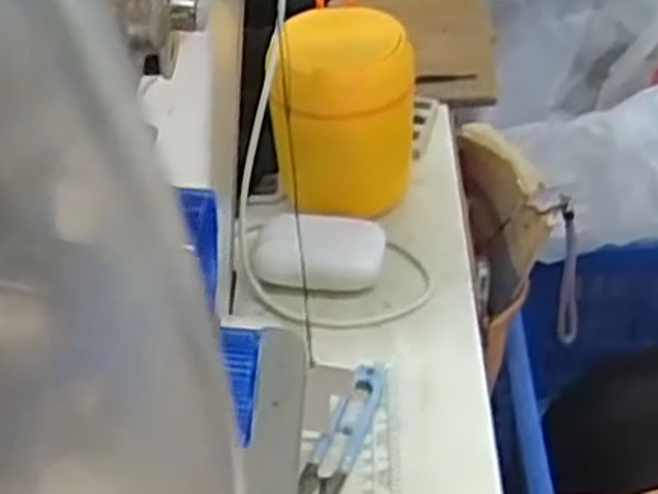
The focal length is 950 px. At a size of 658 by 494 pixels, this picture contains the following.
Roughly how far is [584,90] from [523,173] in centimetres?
53.2

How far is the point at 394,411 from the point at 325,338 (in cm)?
6.8

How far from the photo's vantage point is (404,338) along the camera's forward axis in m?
0.571

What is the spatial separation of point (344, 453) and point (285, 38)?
0.830 ft

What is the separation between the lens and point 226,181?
0.643 meters

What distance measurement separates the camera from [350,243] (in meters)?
0.613

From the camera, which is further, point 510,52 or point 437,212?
point 510,52

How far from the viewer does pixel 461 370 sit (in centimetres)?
55.0

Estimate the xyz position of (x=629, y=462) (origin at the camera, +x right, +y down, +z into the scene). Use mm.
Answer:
(210, 151, 675)

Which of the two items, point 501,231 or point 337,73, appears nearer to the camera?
point 337,73

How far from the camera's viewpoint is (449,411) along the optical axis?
53.8 cm

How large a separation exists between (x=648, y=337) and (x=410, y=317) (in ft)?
1.471

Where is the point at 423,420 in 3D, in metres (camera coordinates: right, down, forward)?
(0.053, 0.097, 0.533)

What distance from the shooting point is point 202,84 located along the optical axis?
1.860 ft

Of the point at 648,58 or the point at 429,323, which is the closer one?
the point at 429,323

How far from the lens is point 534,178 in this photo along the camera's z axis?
679 millimetres

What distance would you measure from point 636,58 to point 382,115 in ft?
1.740

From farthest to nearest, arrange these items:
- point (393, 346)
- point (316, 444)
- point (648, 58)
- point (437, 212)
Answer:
1. point (648, 58)
2. point (437, 212)
3. point (393, 346)
4. point (316, 444)

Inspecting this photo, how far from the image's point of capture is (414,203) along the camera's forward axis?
0.663 metres

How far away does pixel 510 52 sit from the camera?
41.37 inches

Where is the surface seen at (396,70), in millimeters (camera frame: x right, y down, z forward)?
(41, -108, 583)

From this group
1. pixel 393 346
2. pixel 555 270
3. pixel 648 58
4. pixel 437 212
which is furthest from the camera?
pixel 648 58

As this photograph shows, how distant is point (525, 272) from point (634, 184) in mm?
198
